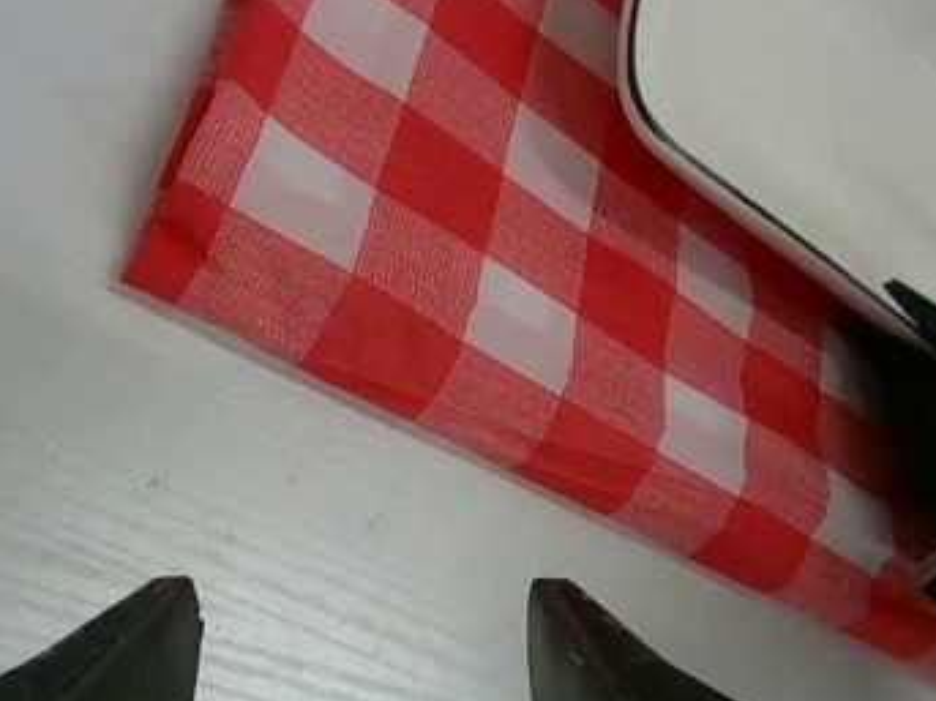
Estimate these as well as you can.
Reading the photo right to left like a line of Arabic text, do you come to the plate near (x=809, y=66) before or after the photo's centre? before
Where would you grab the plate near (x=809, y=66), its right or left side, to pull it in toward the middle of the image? left
